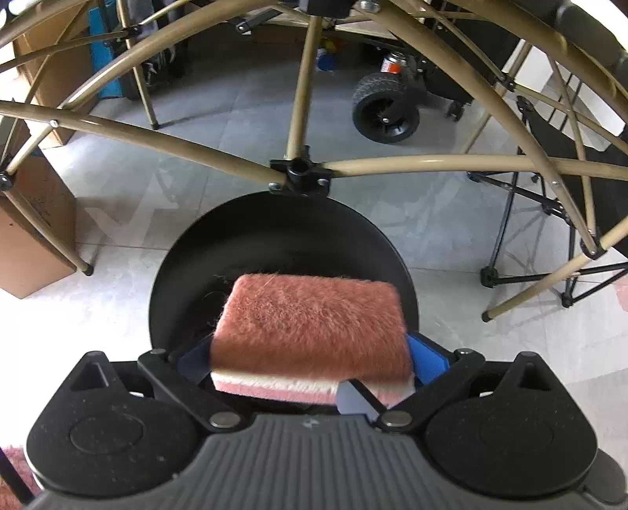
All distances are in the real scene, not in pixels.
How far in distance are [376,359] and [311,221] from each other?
0.618ft

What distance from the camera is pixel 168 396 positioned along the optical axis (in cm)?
6.8

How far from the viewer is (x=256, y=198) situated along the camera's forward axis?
0.26 meters

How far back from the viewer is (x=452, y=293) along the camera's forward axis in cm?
54.8

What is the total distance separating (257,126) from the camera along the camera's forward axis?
26.81 inches

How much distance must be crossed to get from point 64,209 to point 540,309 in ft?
3.75

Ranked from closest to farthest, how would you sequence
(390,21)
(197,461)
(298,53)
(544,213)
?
1. (197,461)
2. (390,21)
3. (544,213)
4. (298,53)

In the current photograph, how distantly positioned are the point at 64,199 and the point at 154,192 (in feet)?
0.76

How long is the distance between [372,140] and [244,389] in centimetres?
70.3

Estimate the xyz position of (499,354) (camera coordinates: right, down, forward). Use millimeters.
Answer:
(390, 193, 502)

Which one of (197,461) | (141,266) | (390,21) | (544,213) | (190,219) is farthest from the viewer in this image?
(544,213)

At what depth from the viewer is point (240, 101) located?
28.47 inches

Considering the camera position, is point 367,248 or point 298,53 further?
point 298,53

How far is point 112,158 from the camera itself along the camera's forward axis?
599 mm

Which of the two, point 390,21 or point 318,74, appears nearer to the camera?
point 390,21

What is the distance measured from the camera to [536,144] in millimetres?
148

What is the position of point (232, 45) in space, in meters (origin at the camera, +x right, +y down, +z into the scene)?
(-0.313, -0.850, 0.887)

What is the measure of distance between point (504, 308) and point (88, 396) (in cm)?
59.4

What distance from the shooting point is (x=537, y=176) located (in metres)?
0.75

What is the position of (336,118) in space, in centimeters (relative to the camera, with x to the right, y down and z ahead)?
(6.4, -38.9, 72.5)

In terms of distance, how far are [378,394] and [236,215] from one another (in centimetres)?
20.4

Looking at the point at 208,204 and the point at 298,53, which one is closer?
the point at 208,204

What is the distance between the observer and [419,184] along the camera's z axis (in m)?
0.66
